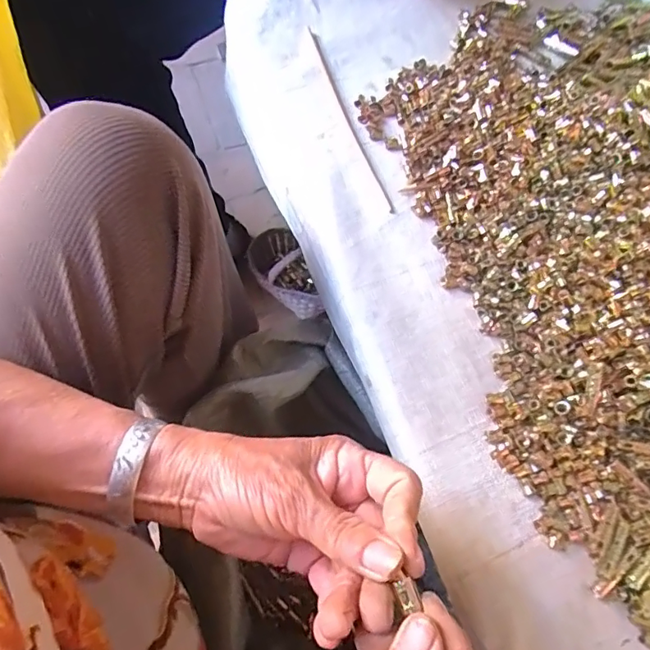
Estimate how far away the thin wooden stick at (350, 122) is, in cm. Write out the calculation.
Opposite edges: (308, 28), (392, 214)
Physical size ≈ 18.7 cm
Apparent size = √((392 − 308)² + (214 − 28)²) = 204 px
Focal length ≈ 500 px
Depth = focal length × physical size / apparent size = 500 × 18.7 / 204 = 45.8 cm
